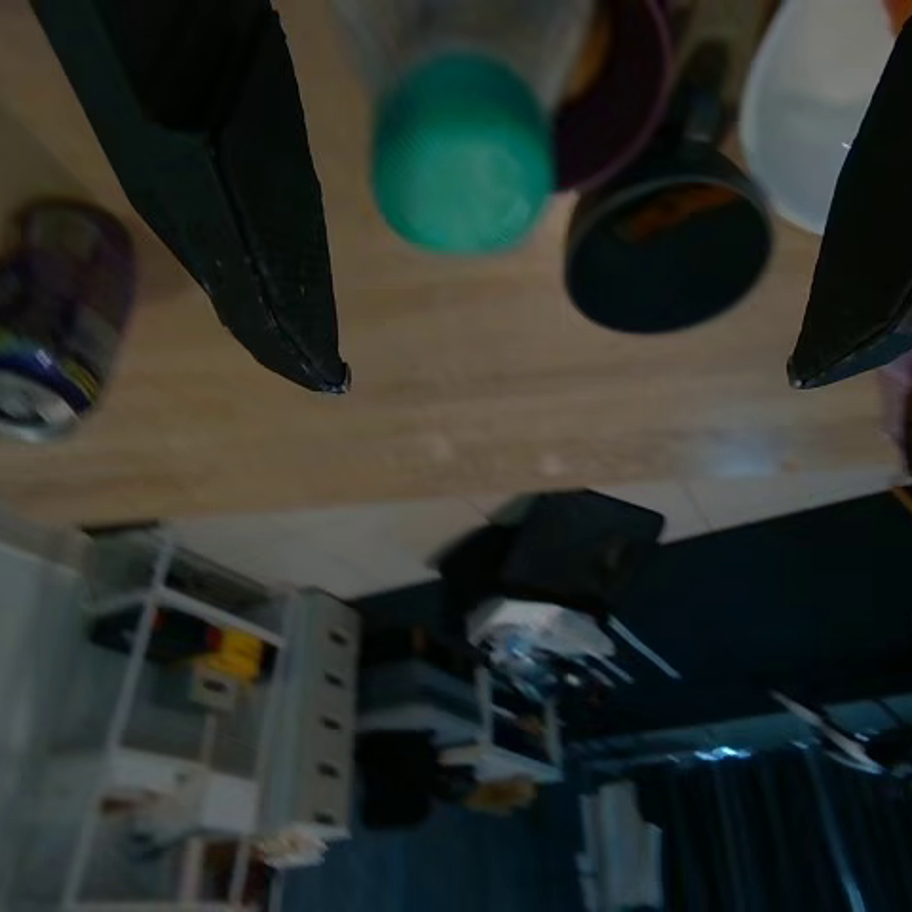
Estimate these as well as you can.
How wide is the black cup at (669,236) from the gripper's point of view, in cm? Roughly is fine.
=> 10 centimetres.
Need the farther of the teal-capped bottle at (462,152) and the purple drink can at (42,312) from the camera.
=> The purple drink can.
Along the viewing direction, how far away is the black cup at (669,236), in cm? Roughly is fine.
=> 37 centimetres.
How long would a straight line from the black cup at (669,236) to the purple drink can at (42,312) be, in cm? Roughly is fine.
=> 31 centimetres.
